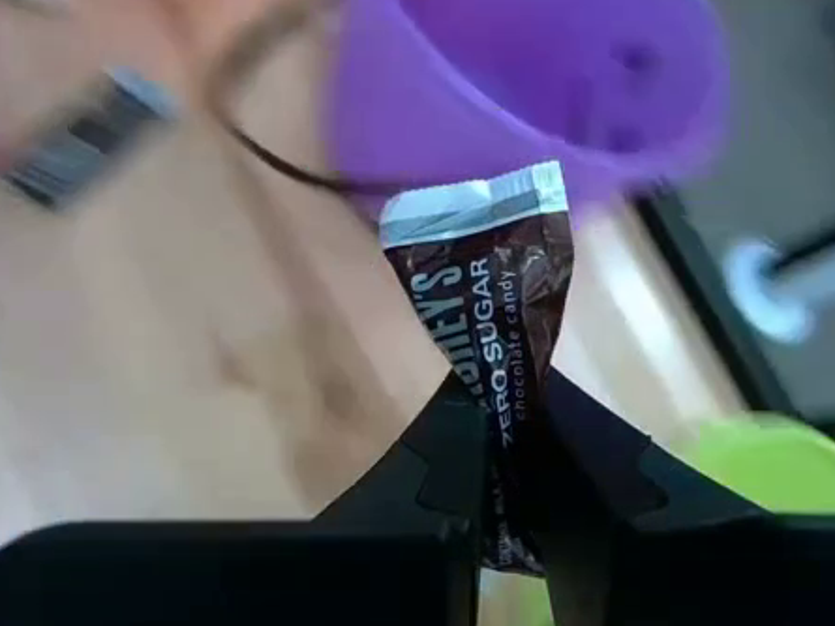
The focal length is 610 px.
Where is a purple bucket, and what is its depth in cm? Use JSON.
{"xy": [524, 62], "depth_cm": 36.6}
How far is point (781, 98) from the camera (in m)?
2.23
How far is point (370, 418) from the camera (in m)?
0.29
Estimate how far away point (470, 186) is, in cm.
9.7
